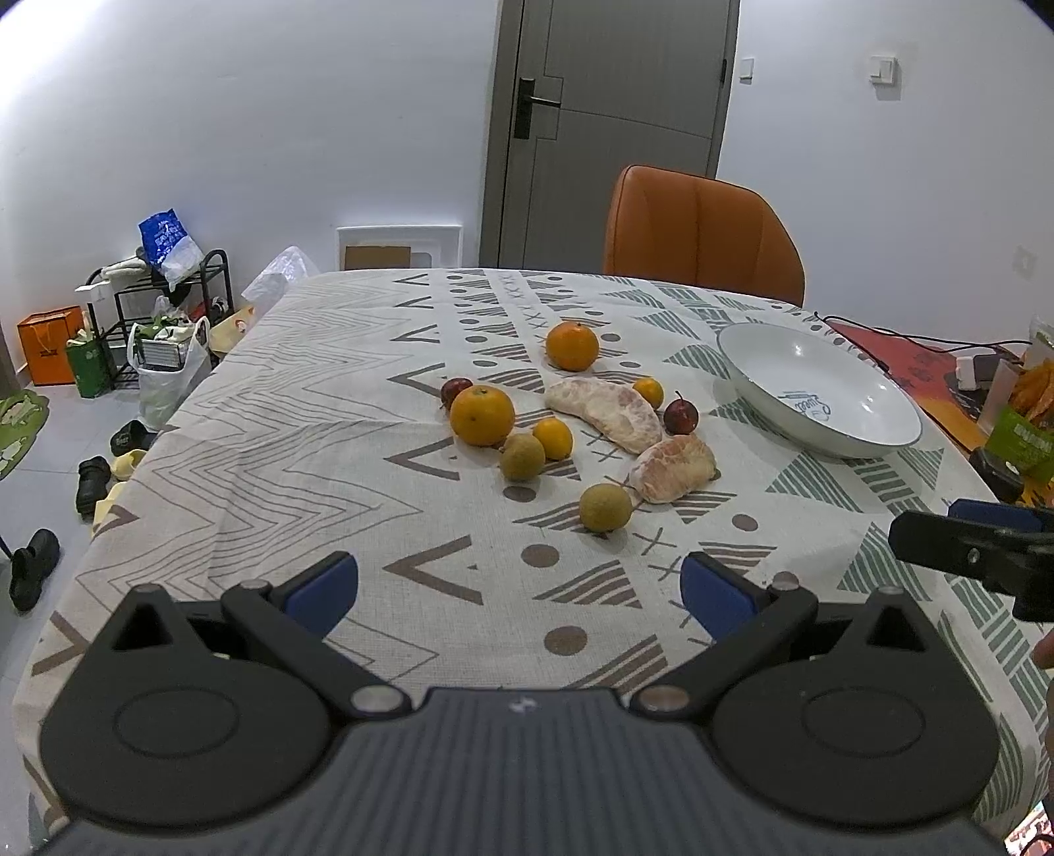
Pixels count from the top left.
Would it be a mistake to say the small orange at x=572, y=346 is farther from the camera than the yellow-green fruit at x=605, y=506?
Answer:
no
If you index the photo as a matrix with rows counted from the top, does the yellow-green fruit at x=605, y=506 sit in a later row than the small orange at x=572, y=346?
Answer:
yes
